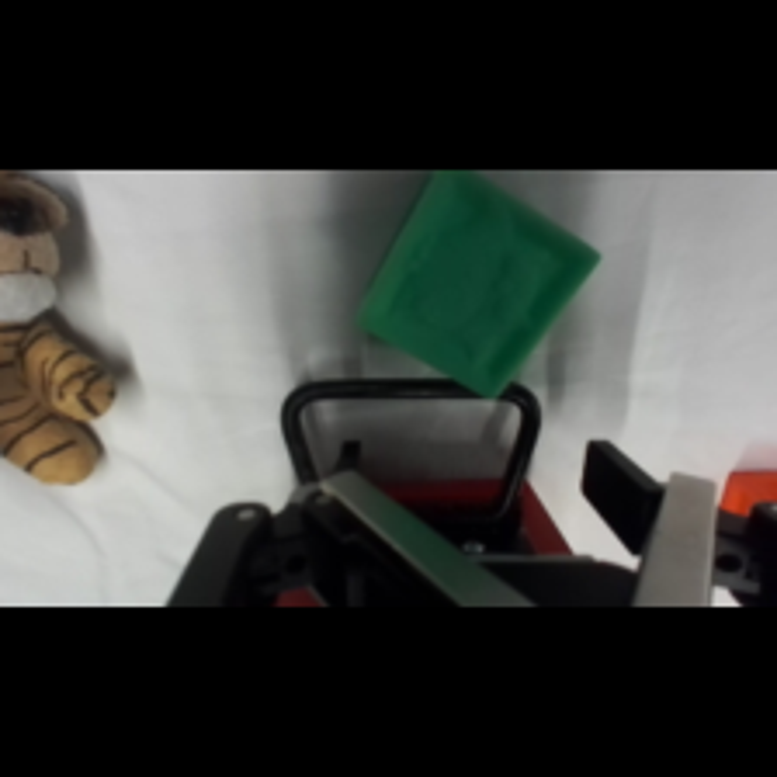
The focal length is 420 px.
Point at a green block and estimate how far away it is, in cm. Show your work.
Location: (476, 275)
Endpoints: (433, 365), (524, 204)
Span in the image = √((524 − 433)² + (365 − 204)²) = 185 px
Real span ≈ 5.9 cm
Depth = focal length × real span ÷ span in the image = 420 × 5.9 ÷ 185 = 13.4 cm
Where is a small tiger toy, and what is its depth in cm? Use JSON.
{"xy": [50, 393], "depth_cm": 16.4}
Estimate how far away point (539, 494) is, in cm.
21.9
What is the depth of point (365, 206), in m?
0.16
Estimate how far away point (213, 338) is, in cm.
18.5
